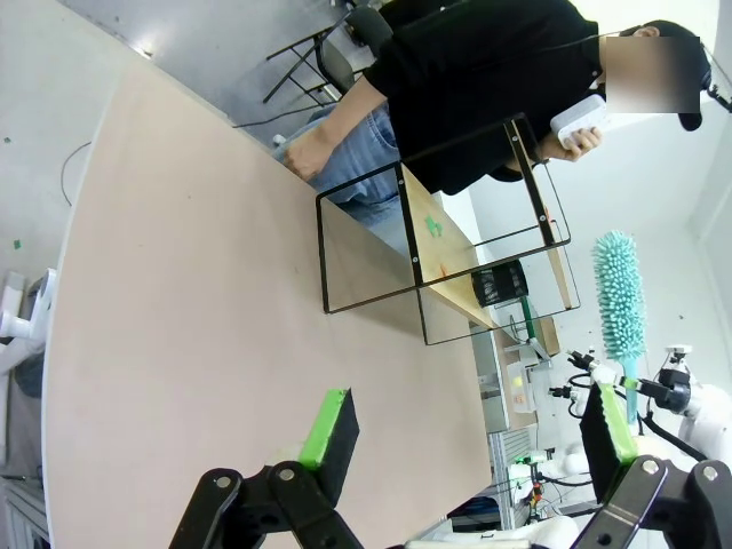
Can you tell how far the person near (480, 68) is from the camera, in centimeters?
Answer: 76.9cm
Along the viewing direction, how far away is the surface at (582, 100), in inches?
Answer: 30.6in
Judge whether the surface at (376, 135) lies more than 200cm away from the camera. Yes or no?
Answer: no
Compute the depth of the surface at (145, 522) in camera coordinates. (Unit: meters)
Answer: 0.333m
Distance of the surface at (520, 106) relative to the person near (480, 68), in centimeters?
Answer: 12.2cm
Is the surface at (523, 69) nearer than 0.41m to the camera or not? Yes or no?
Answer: no
